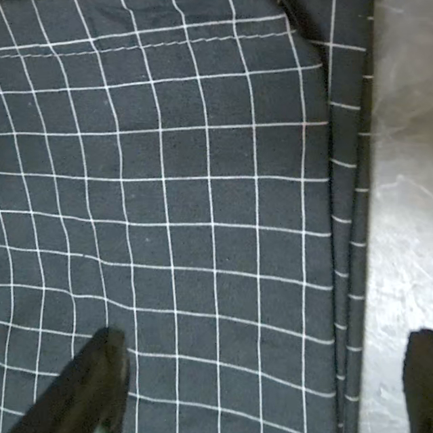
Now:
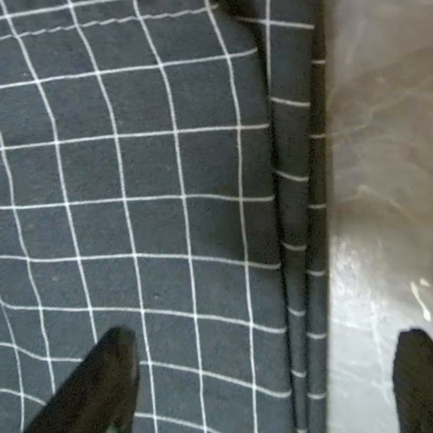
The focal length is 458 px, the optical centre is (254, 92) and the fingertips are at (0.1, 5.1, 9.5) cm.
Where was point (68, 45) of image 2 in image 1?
[178, 56]
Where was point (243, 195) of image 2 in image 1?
[304, 176]
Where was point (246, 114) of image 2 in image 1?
[310, 114]
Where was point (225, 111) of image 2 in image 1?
[294, 111]
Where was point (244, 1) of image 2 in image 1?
[314, 29]
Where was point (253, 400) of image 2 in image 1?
[302, 348]
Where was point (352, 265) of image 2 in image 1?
[389, 240]
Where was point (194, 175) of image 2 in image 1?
[265, 160]
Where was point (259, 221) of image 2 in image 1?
[315, 198]
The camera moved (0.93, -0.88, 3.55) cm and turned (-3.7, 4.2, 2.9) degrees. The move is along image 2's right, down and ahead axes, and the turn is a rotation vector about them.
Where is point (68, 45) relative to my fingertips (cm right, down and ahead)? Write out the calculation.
Match in image 1: (178, 56)
Lens distortion: small
Without the rotation = (178, 56) rotated by (3.7, -4.2, -2.9) degrees = (140, 30)
Disparity in x = 140 − 68 = 72 px
Pixels from centre = 140 − 254 = -114 px
Depth = (focal length × move right − pixels from centre × move ahead) ÷ disparity = (458 × 0.93 − (-114) × 3.55) ÷ 72 = (425.94 − (-404.7)) ÷ 72 = 830.64 ÷ 72 = 11.5 cm
Right of the camera = (x − centre x) × depth ÷ focal length = (68 − 254) × 11.5 ÷ 458 = -4.7 cm
Down from the camera = (y − centre y) × depth ÷ focal length = (45 − 92) × 11.5 ÷ 458 = -1.2 cm
Offset = (right, down, depth) − fingertips = (-4.7, -1.2, 11.5) − (0.1, 5.1, 9.5) = (-4.8, -6.3, 2.0) cm
Between the fingers? no
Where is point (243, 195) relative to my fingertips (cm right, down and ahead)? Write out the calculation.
Match in image 1: (304, 176)
Lens distortion: small
Without the rotation = (304, 176) rotated by (3.7, -4.2, -2.9) degrees = (273, 144)
Disparity in y = 144 − 195 = -51 px
Pixels from centre = 144 − 92 = 52 px
Depth = (focal length × move down − pixels from centre × move ahead) ÷ disparity = (458 × (-0.88) − 52 × 3.55) ÷ (-51) = (-403.04 − 184.6) ÷ (-51) = -587.64 ÷ (-51) = 11.5 cm
Right of the camera ≈ -0.3 cm
Down from the camera ≈ 2.4 cm
Offset = (right, down, depth) − fingertips = (-0.3, 2.4, 11.5) − (0.1, 5.1, 9.5) = (-0.4, -2.7, 2.0) cm
Between the fingers? no
